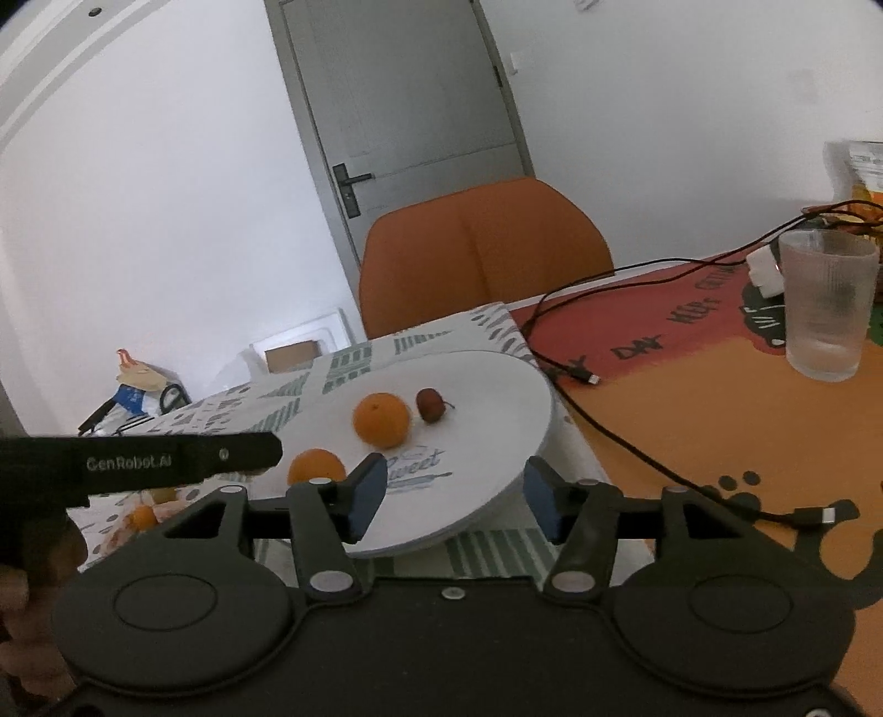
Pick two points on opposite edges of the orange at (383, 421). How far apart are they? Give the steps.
Physical size ≈ 4.3 cm
Endpoints: (352, 421), (410, 421)
Size in pixels = 410 - 352 = 58 px
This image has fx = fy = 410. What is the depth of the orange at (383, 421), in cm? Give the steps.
Distance = focal length · physical size / size in pixels = 410 · 4.3 / 58 = 30.4 cm
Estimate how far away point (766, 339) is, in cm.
28.8
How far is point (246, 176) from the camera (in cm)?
145.4
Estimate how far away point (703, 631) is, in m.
0.039
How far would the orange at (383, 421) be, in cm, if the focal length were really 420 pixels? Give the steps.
Distance = focal length · physical size / size in pixels = 420 · 4.3 / 58 = 31.1 cm
